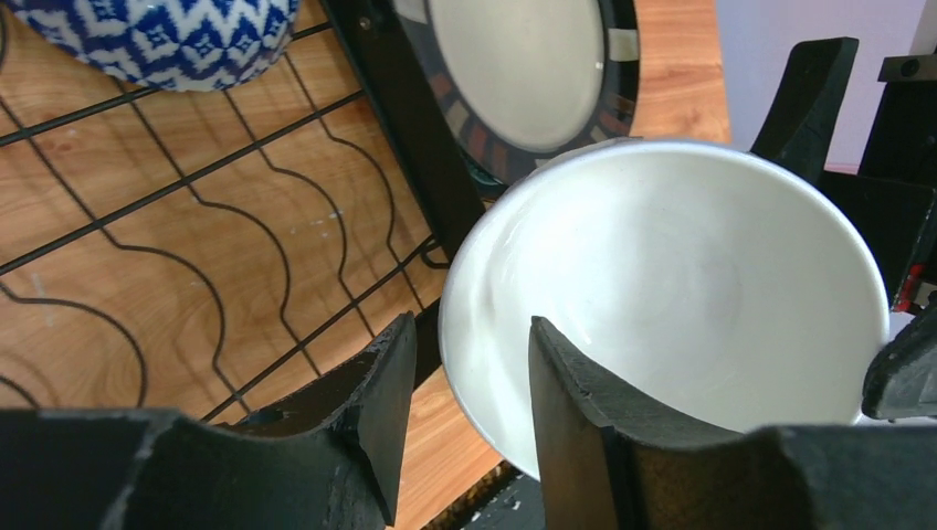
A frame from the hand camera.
Input: Would tapping the white bowl @ x=665, y=243 from the right move it closer to the middle of the image?
a. no
b. yes
Output: b.
Input: Starting from the middle of the photo, should the arm slide left or right to avoid the white bowl @ x=665, y=243?
a. left
b. right
Output: a.
Input: If I push the patterned bowl @ x=174, y=44 from its left side, will it move toward the centre or away from the centre of the photo?
a. toward the centre
b. away from the centre
Output: a.
Input: Which side of the patterned bowl @ x=174, y=44 do I nudge, right or left, so it ends up farther from the middle of the image?
a. left
b. right
Output: b.
